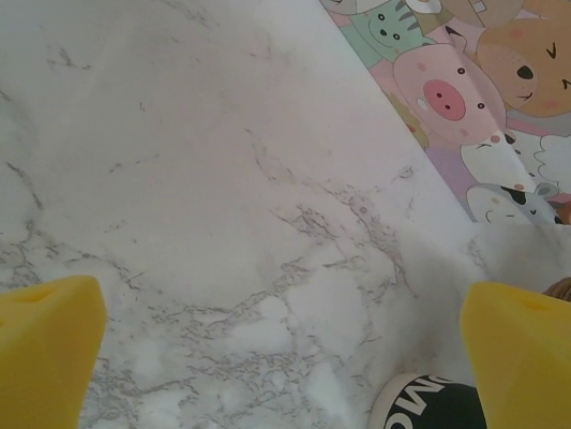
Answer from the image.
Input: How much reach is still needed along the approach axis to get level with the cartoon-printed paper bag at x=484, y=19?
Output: 5 inches
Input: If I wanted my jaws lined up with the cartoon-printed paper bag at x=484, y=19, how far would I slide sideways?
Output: right: 3 inches
